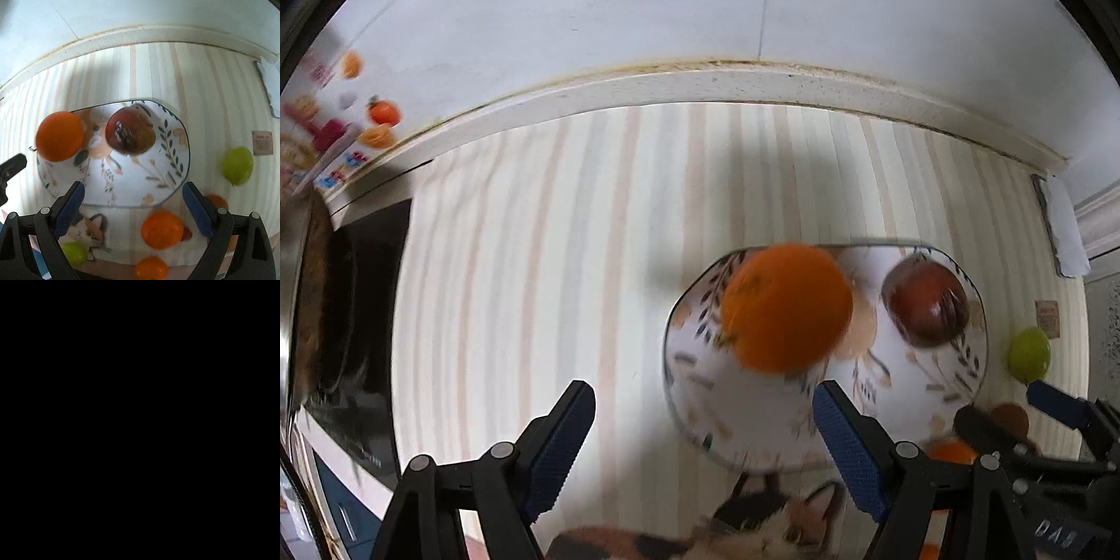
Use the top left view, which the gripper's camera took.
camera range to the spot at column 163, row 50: 23.7 cm.
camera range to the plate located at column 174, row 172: 20.6 cm.
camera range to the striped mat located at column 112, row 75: 24.4 cm.
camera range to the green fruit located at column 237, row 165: 15.6 cm.
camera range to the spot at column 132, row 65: 24.1 cm.
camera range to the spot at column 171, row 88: 22.5 cm.
